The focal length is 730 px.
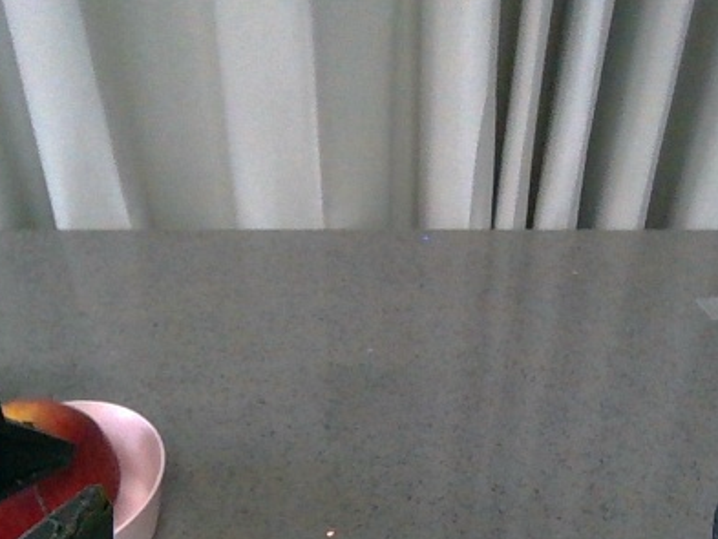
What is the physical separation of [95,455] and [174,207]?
43.3 cm

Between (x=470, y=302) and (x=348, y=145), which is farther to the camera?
(x=348, y=145)

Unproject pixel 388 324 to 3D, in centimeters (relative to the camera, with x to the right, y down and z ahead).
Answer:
(2.3, 4.4, 58.0)

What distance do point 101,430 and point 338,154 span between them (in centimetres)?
39.2

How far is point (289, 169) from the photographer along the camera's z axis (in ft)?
2.334

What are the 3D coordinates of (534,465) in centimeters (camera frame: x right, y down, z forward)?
(10.6, 11.8, 43.2)

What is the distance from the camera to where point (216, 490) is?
1.352ft

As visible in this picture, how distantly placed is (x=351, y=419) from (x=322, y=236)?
29.5 cm

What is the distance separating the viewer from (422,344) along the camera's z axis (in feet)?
1.810

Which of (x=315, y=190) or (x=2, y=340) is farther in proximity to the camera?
(x=315, y=190)

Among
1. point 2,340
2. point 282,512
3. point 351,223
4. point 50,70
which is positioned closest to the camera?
point 282,512

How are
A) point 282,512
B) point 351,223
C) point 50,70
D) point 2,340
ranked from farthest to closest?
point 351,223
point 50,70
point 2,340
point 282,512

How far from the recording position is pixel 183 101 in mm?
710

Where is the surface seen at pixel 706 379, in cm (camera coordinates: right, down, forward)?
(24.6, 7.8, 51.0)

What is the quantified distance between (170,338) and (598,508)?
13.13 inches

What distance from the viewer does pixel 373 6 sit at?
0.645m

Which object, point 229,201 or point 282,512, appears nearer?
point 282,512

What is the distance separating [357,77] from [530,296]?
0.816ft

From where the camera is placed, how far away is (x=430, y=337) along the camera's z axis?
560 millimetres

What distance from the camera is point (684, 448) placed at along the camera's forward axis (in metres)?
0.445

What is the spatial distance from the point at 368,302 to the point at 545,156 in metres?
0.231

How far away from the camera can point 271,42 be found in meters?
0.650

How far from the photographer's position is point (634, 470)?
427mm
